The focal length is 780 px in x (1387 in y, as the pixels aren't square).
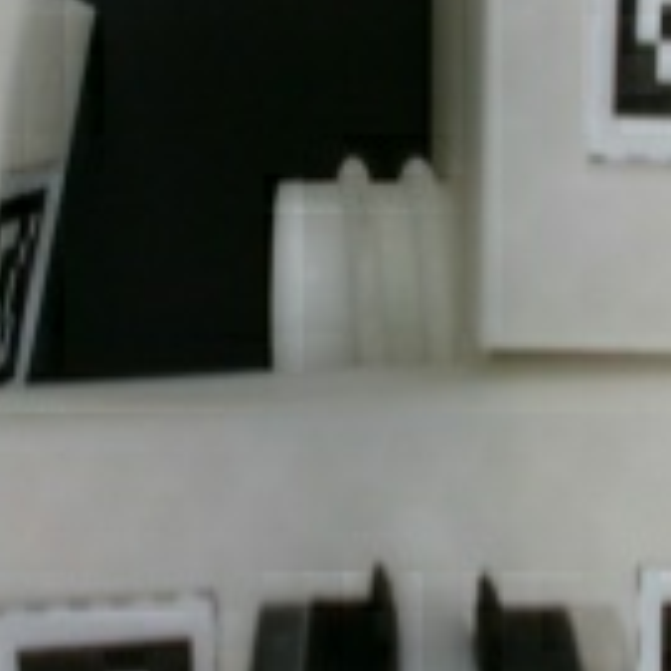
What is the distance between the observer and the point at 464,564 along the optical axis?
0.257ft

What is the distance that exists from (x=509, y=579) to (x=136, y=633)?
37 millimetres

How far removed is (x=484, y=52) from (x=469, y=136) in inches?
0.39

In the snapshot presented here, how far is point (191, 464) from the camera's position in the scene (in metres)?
0.079

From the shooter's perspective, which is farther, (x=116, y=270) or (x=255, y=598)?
(x=116, y=270)

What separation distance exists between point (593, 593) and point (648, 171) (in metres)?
0.029

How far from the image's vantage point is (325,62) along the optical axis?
0.144 meters

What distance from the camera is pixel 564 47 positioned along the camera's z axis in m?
0.086

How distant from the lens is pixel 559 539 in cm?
7.8

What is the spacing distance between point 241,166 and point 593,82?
0.076 m

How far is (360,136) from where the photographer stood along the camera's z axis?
145mm

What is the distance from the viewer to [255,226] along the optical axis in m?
0.147

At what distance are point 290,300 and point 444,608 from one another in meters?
0.039

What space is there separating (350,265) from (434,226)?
0.040 ft

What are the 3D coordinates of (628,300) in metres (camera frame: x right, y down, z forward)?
(0.034, -0.002, 0.089)

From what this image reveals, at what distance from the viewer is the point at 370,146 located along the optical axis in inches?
5.73

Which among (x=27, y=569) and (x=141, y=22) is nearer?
(x=27, y=569)

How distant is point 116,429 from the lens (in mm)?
79

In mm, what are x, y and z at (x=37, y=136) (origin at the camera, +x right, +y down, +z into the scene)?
(-47, -18, 128)

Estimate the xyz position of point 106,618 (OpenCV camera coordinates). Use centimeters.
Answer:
(-2.2, 1.5, 8.0)
